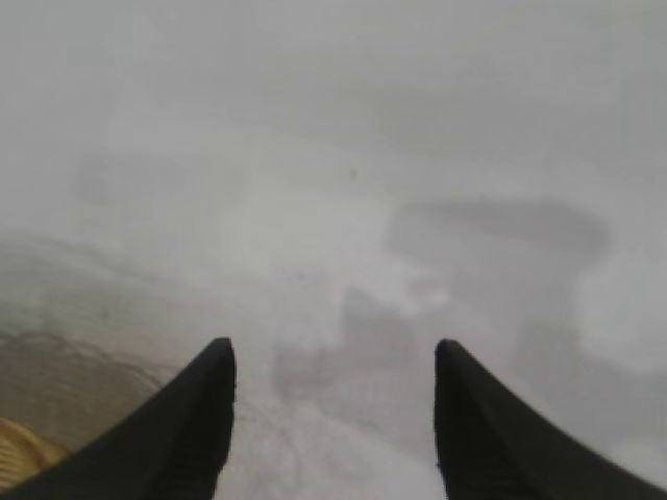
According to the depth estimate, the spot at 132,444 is 0.078 meters from the camera.
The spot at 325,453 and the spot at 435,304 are 0.076 meters apart.
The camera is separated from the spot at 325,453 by 0.220 meters.
